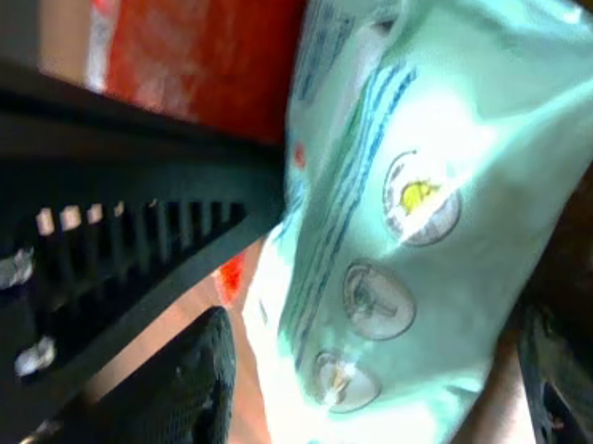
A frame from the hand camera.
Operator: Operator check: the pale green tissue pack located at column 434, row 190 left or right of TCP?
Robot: right
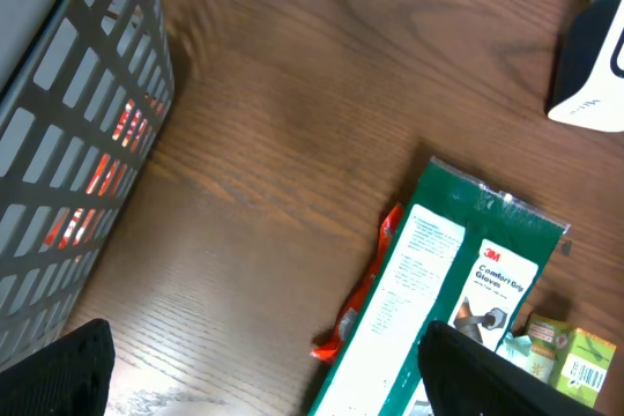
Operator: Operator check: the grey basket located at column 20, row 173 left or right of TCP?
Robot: left
